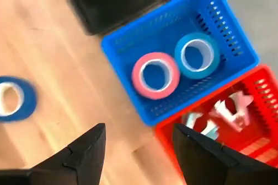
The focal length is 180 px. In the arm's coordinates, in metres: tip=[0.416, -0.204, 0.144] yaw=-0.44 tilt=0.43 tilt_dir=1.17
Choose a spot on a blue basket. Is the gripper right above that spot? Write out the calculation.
Blue basket: at (231, 46)
Where the gripper would land: (133, 120)
Error right in the image ≈ 0.122 m
Error up in the image ≈ 0.095 m
Image right, in the arm's axes = (cos(yaw), sin(yaw)) = (cos(-0.44), sin(-0.44)) = (0.905, -0.426)
Image up, in the arm's axes = (-sin(yaw), cos(yaw)) = (0.426, 0.905)
Move = error right × image right + error up × image up = 0.122 × (0.905, -0.426) + 0.095 × (0.426, 0.905) = (0.151, 0.034) m
Target = tip + move = (0.416, -0.204) + (0.151, 0.034) = (0.567, -0.170) m
Length of the move = √(0.151² + 0.034²) = 0.155 m
Lined up (within 0.02 m)? 0.155 ≥ 0.02, so no
